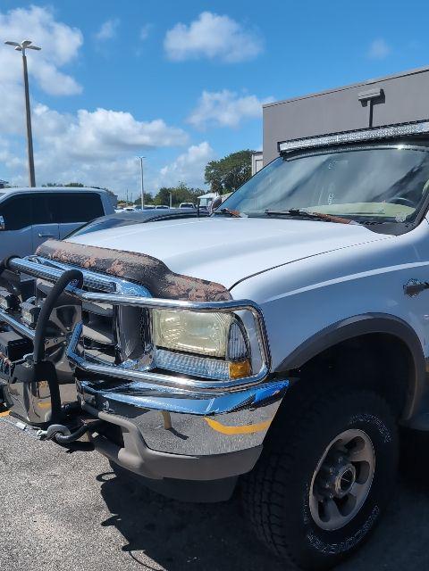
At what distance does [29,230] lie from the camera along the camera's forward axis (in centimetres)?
963

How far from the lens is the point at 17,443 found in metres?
3.84

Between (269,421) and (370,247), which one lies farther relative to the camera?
(370,247)

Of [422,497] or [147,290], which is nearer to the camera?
[147,290]

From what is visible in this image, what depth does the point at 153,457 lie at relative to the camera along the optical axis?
2.06m

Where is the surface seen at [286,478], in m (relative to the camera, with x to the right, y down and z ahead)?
(0.30, 0.81, 2.19)

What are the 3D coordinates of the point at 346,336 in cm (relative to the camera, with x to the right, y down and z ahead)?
(56, 22, 224)

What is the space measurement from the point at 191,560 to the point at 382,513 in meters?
1.03

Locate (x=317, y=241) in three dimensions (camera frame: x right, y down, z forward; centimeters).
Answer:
(51, -22, 256)

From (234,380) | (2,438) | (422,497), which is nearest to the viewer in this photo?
(234,380)

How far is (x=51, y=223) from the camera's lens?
9.91 meters

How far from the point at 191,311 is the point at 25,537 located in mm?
1687

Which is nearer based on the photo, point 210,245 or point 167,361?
point 167,361

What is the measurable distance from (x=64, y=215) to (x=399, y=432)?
8.30 m

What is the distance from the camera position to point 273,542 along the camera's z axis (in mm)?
2312

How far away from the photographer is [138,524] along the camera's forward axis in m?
2.89

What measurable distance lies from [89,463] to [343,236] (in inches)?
89.4

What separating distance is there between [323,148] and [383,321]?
1877 mm

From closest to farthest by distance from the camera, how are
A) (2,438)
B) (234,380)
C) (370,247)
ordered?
(234,380)
(370,247)
(2,438)

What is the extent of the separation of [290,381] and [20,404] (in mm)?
1289

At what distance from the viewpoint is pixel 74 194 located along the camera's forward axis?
10219 millimetres

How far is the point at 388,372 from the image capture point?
2664mm

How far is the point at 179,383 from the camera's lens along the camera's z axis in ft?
6.63
